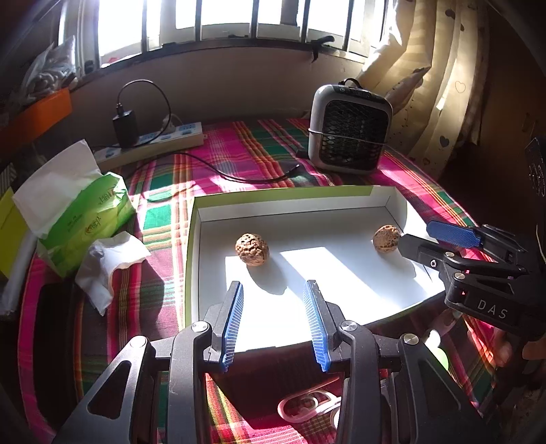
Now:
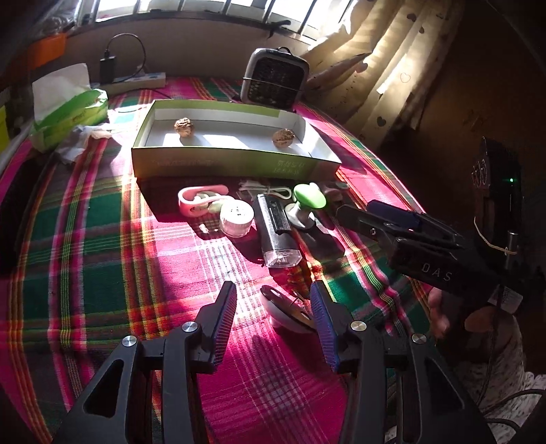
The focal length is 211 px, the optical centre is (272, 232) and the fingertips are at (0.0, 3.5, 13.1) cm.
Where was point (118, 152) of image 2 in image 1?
[162, 297]
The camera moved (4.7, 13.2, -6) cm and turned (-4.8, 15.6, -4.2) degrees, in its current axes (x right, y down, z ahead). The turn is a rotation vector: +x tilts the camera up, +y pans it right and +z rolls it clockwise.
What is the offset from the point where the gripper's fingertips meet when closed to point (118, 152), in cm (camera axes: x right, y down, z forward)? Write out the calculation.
Match in image 1: (162, 297)
Lens distortion: too large to triangulate
Depth ≈ 19.0 cm
Right of the camera ≈ -18.5 cm
Down from the camera ≈ -9.6 cm
Offset = (right, down, depth) - fingertips = (-18.5, -9.6, 19.0) - (0.0, 3.5, 13.1) = (-18.5, -13.1, 5.9) cm
Between the fingers? no
